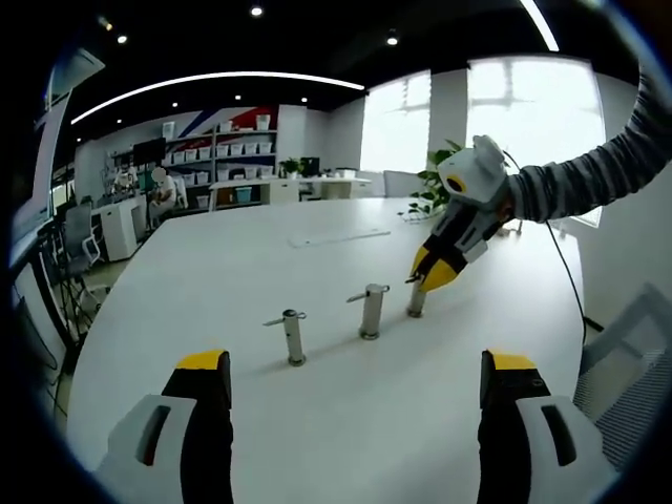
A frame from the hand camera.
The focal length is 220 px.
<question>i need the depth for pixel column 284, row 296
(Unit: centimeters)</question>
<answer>31.3 cm</answer>
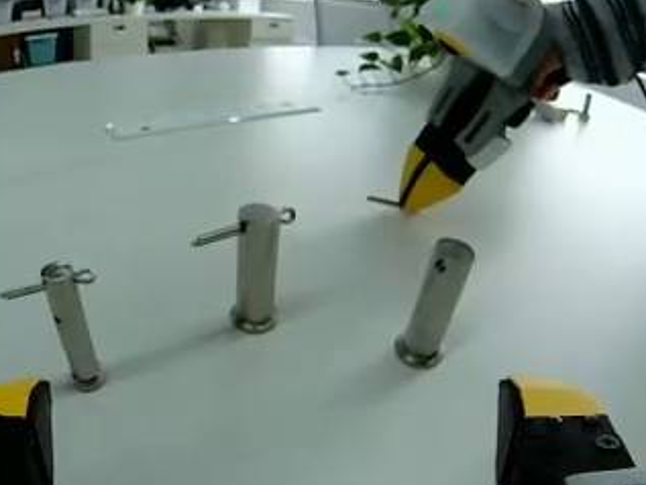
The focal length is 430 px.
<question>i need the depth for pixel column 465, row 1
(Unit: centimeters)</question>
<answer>22.6 cm</answer>
